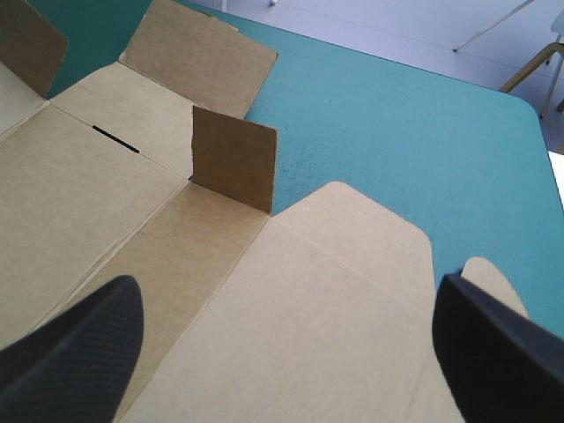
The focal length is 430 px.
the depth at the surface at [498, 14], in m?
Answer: 2.542
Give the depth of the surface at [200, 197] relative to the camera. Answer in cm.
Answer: 43.2
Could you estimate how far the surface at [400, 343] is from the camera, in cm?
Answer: 38.0
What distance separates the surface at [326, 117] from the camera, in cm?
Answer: 55.0
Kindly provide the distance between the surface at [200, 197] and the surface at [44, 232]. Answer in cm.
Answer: 13.8
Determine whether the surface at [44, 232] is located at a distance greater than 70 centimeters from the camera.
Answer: no
